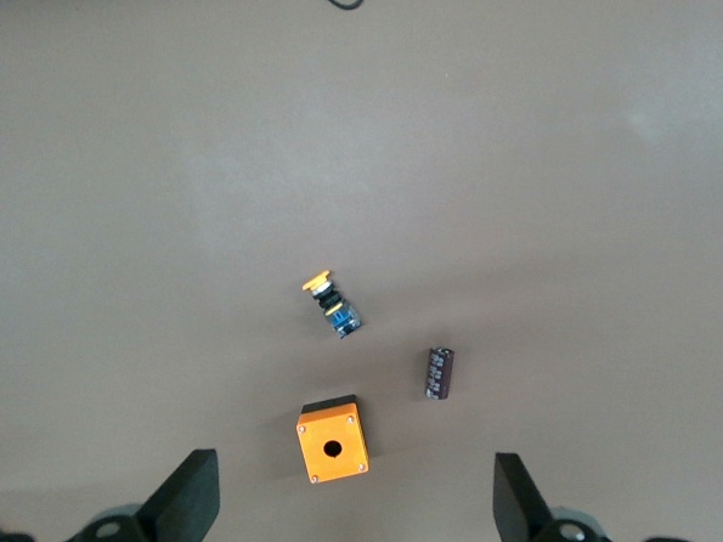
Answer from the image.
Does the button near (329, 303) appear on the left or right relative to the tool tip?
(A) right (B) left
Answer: B
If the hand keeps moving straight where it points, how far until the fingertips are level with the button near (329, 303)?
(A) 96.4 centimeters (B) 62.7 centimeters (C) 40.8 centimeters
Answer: C
